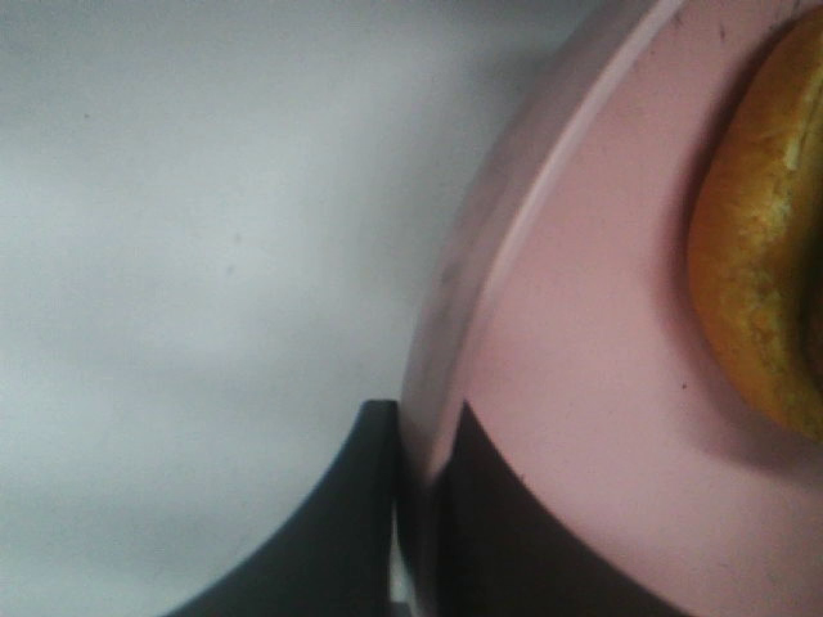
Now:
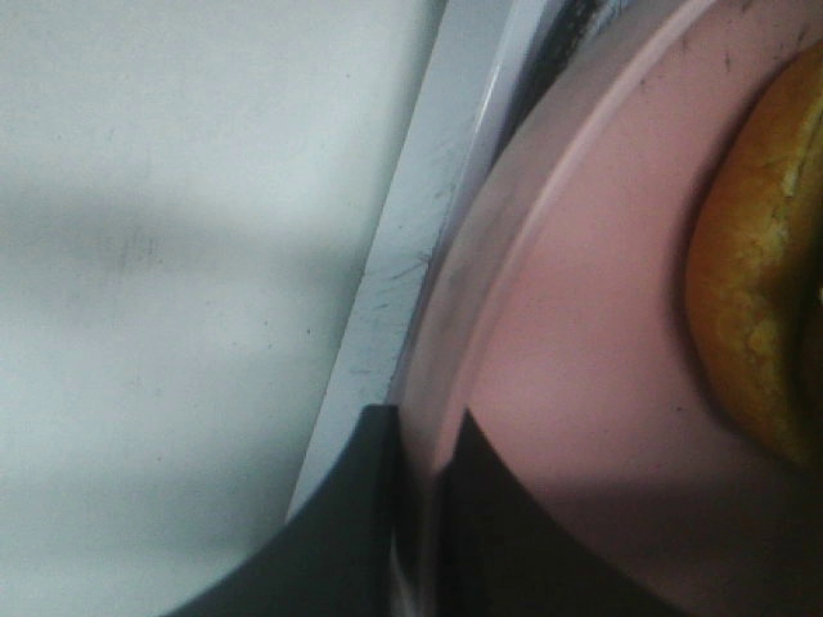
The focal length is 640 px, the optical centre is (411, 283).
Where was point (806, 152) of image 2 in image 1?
moved
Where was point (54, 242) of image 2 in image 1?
[413, 220]
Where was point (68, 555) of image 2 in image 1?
hidden
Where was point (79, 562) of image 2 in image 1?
hidden
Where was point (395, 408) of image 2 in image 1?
on the gripper
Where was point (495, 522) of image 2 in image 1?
on the gripper
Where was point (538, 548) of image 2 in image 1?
on the gripper
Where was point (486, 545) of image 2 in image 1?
on the gripper
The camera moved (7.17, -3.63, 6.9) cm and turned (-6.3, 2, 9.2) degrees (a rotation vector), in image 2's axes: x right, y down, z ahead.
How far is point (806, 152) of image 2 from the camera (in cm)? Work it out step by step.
Match in image 1: it moved, so can't triangulate
Depth ≈ 11.6 cm
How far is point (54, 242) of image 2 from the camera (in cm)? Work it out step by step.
Match in image 1: (413, 220)
Lens distortion: small
Corrected for the turn = (413, 220) rotated by (6.3, -2, -9.2) degrees = (375, 150)
Shift in x = 375 - 54 = 321 px
Pixels from centre = 375 - 411 = -36 px
Depth = (focal length × move right - pixels from centre × move ahead) / shift = (640 × 7.17 - (-36) × 6.9) / 321 = (4588.8 - (-248.4)) / 321 = 4837.2 / 321 = 15.1 cm
